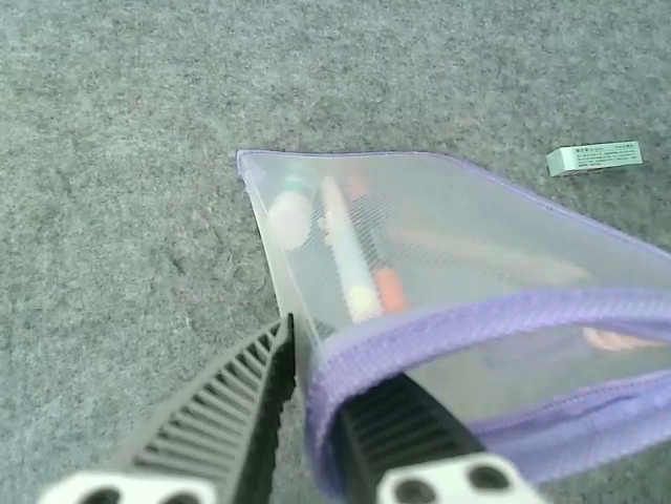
Input: Work out whether the pale green rectangular eraser at pixel column 594, row 158 or point column 352, row 403 is the more distant one. Answer in a sentence.
Output: Of the pair the pale green rectangular eraser at pixel column 594, row 158 and point column 352, row 403, the one farther out is the pale green rectangular eraser at pixel column 594, row 158.
Input: what is distance of point column 70, row 254 to the camera
Answer in a sentence.
Output: Point column 70, row 254 appears at a camera distance of 25.6 cm.
Input: What's the distance to point column 179, row 331 from the camera position? Answer in a sentence.
Output: In camera coordinates, point column 179, row 331 has a depth of 25.6 cm.
Input: Give me the depth of point column 134, row 55. Answer in a sentence.
Output: Seen from the camera, point column 134, row 55 lies at a depth of 28.7 cm.
Input: Can you tell if point column 106, row 165 is more than 50 cm away from the camera? Write 1 for yes and 0 for no.
Output: 0
Input: Depth of point column 86, row 19 minus depth of point column 540, row 308? Answer in a sentence.
Output: Taking point column 540, row 308 as the reference, point column 86, row 19 is farther away by 19.0 cm.
Input: Checking: how far is the pale green rectangular eraser at pixel column 594, row 158 from point column 70, row 254? Answer in a sentence.
Output: The real-world distance between the pale green rectangular eraser at pixel column 594, row 158 and point column 70, row 254 is approximately 32.1 cm.
